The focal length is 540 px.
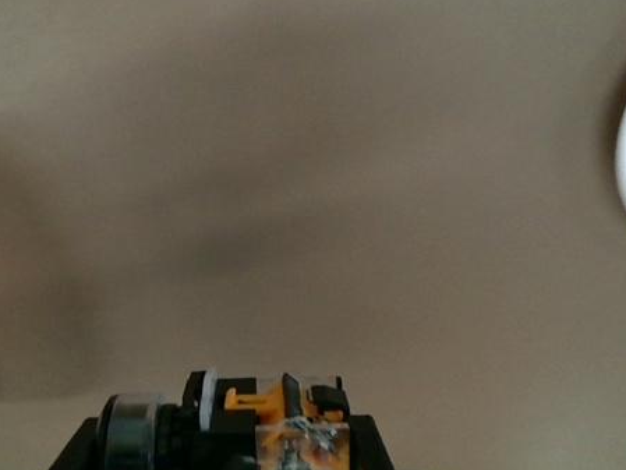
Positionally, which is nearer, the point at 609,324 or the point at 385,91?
the point at 385,91

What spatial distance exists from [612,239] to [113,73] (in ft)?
1.138

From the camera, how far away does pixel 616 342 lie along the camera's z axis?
1.333ft

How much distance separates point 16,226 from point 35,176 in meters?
0.051

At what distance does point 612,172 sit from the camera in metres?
0.351

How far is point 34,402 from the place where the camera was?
1.609 feet

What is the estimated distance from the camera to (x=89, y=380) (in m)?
0.471

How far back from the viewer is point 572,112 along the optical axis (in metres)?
0.338

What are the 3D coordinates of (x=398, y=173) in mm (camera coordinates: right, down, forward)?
(55, -40, 363)

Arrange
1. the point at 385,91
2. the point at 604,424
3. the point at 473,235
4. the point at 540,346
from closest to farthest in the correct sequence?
the point at 385,91 < the point at 473,235 < the point at 540,346 < the point at 604,424

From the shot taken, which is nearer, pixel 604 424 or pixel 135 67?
pixel 135 67

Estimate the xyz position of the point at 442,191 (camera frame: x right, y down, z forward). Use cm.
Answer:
(8.5, -2.8, 36.6)

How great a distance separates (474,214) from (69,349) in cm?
35.3

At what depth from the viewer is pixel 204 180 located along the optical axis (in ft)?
1.231

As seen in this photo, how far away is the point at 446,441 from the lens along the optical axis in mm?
464

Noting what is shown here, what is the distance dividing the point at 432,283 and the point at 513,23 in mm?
177

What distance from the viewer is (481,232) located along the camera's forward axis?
0.376 meters

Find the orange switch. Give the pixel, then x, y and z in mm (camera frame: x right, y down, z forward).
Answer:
(233, 455), at (-20, 55, 132)
